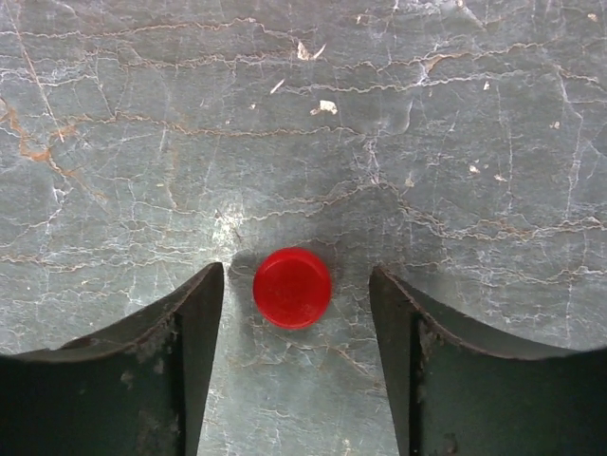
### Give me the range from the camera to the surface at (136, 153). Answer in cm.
17 centimetres

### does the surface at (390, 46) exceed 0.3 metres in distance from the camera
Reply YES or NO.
NO

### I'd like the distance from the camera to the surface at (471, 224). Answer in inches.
6 inches

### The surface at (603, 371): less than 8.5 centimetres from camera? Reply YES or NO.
YES

